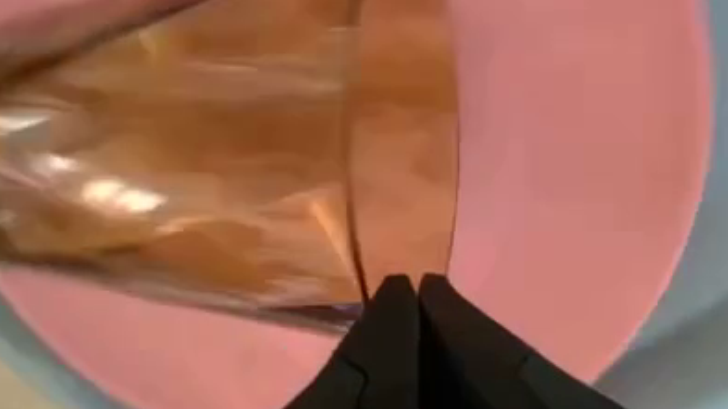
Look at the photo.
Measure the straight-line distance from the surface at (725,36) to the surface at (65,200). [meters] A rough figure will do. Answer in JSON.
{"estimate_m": 0.19}

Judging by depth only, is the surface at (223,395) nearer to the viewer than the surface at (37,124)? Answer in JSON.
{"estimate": false}

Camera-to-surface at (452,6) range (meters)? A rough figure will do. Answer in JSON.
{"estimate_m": 0.16}

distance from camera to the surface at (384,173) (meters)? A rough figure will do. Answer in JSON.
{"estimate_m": 0.17}

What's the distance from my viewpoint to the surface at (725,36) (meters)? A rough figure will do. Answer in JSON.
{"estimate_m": 0.15}

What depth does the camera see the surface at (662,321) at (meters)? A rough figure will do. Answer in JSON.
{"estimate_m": 0.19}

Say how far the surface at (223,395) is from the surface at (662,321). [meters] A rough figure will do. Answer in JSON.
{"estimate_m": 0.15}

